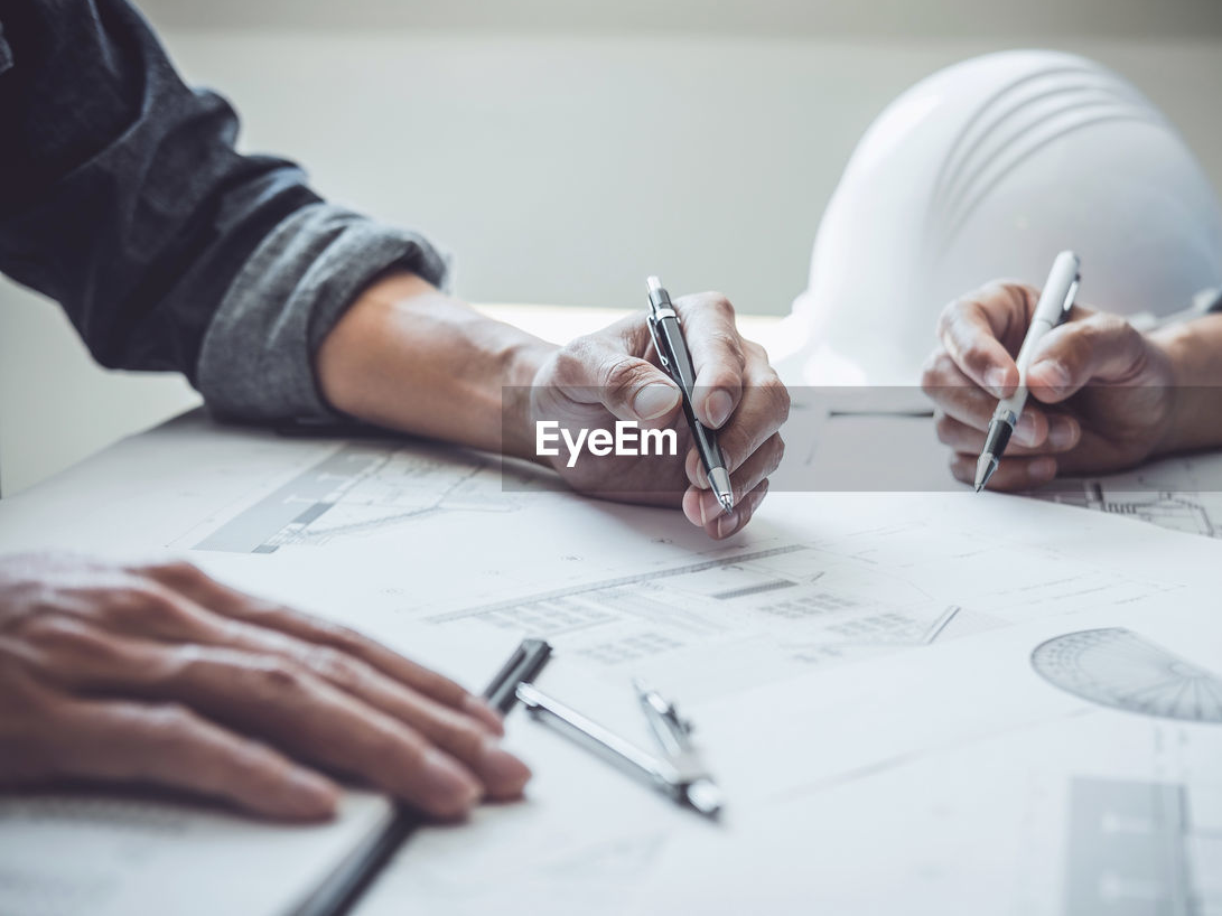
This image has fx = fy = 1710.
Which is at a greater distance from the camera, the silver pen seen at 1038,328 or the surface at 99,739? The silver pen seen at 1038,328
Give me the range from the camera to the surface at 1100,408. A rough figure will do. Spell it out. Eight hundred thirty-one millimetres
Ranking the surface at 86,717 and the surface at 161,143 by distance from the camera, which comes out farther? The surface at 161,143
